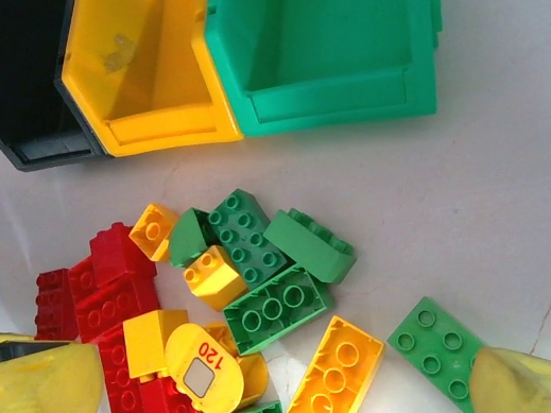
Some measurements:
the yellow bin at column 133, row 76 left-right offset: Left 124 mm.
the yellow bin at column 133, row 76 up/down from approach axis (gripper frame): Up 23 mm.
axial distance tip to the green brick at column 430, row 339: 93 mm.
hand lateral shift for the green brick at column 430, row 339: Right 74 mm.
